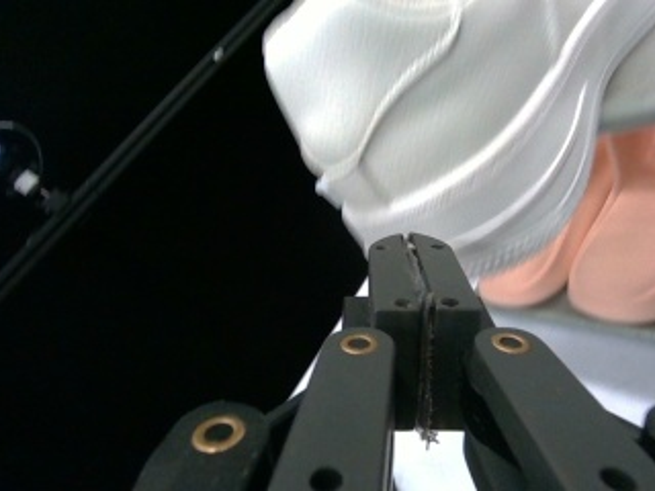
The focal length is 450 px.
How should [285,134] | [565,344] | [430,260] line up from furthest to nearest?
[285,134] > [565,344] > [430,260]

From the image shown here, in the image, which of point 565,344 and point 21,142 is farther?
point 21,142

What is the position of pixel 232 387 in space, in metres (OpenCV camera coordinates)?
(-0.248, 0.376, 1.203)

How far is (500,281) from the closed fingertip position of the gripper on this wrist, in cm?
29.8

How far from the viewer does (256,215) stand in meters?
1.211

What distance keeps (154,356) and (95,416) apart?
0.574 ft

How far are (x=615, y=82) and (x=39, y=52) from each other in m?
1.155

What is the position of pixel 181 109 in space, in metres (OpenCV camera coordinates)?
(-0.352, -0.331, 1.113)

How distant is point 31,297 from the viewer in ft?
3.319

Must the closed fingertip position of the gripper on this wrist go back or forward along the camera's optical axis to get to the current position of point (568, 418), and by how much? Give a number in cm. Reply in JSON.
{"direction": "back", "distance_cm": 5.8}

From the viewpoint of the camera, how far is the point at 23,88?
993 millimetres

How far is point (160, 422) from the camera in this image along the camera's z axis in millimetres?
1132

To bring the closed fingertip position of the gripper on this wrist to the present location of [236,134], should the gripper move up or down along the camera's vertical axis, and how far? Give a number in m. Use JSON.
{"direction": "up", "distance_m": 0.295}

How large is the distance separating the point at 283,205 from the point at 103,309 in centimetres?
50.1

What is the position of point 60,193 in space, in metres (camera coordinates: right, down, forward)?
(-0.583, -0.115, 1.029)

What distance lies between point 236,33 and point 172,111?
10.42 inches

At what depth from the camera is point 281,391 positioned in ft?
4.136

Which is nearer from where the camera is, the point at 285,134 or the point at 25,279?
the point at 25,279

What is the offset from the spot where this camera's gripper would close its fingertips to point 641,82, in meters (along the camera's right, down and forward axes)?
(0.099, -0.068, 0.045)

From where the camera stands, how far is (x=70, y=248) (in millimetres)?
1038

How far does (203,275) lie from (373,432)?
45.40 inches

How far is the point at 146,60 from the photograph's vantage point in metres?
1.087

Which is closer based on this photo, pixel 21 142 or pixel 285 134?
pixel 21 142

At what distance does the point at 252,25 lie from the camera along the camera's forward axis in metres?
1.175

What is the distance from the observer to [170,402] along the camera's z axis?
3.743ft

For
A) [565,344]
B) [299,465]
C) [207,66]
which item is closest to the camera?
[299,465]

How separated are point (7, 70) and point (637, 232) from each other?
116.7 centimetres
